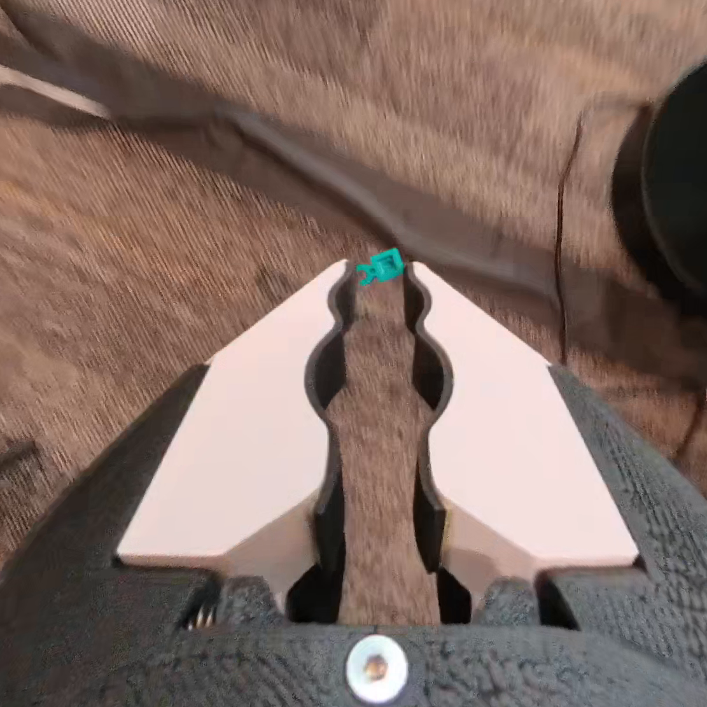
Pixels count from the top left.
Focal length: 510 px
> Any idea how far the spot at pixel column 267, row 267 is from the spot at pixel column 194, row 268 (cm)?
The distance is about 10.0 cm.
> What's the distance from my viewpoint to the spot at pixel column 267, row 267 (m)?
0.711 m.
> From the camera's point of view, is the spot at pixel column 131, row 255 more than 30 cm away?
Yes
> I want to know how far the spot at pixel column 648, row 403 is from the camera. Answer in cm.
About 69.3 cm from the camera.
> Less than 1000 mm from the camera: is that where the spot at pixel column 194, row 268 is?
Yes
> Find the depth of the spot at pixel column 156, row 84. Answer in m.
Roughly 0.707 m.
